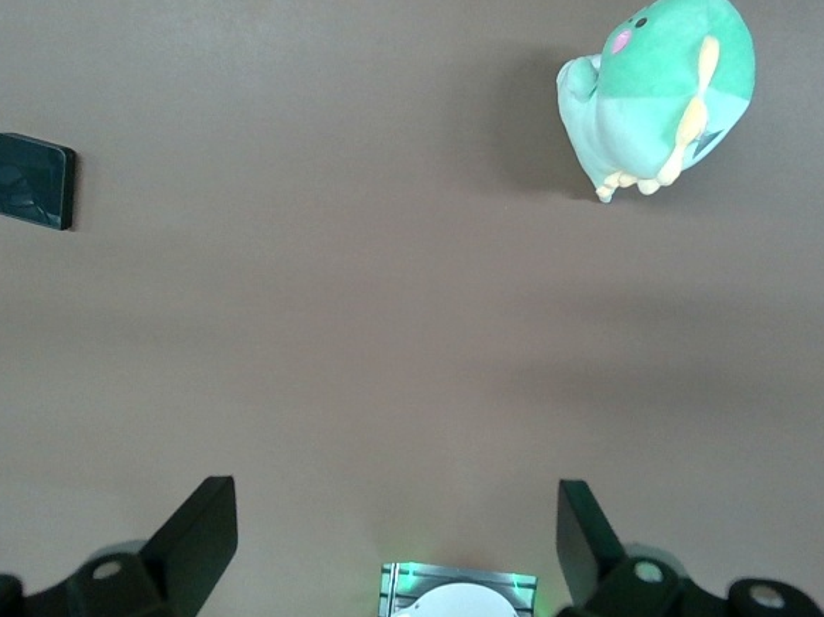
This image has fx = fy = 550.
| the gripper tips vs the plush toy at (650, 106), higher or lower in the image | Lower. |
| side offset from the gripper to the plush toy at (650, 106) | Right 15.7 centimetres. |
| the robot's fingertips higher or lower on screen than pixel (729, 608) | Higher. |
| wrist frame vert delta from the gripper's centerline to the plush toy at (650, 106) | Up 16.2 centimetres. |
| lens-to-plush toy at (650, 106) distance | 37.0 centimetres. |
